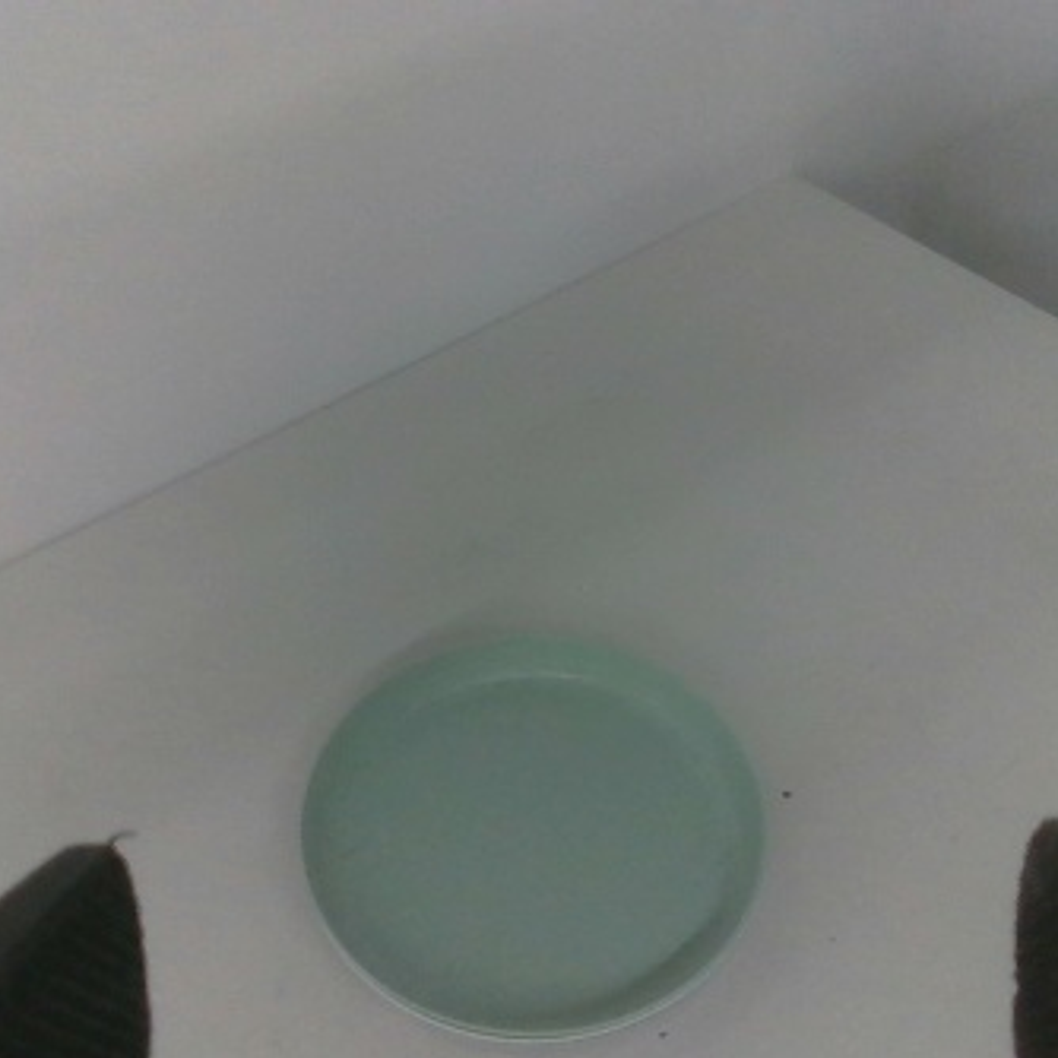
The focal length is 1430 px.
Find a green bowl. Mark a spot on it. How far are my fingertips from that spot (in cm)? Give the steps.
Where the fingertips would meet: at (578, 944), depth: about 11.9 cm
Green bowl: at (533, 831), depth: about 61.7 cm
Forward = object depth - fingertip depth = 61.7 - 11.9 = 49.8 cm
Right of the fingertips: about -0.3 cm
Down from the fingertips: about 8.1 cm
Total distance = sqrt(forward^2 + right^2 + down^2) = sqrt(49.8^2 + (-0.3)^2 + 8.1^2) = 50.5 cm
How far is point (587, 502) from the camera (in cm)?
76.2
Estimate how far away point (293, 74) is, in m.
0.67
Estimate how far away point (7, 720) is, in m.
0.66
